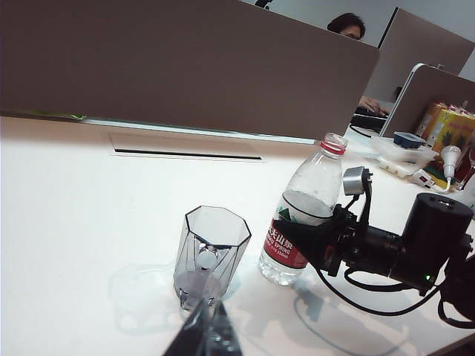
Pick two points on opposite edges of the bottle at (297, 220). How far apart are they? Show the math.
True span: about 22.8 cm
Edge pixels: (268, 278), (341, 137)
Apparent span = sqrt((341 - 268)^2 + (278 - 137)^2) = 159 px
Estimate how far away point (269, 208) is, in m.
0.687
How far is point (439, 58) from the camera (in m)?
1.584
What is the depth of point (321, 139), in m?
1.151
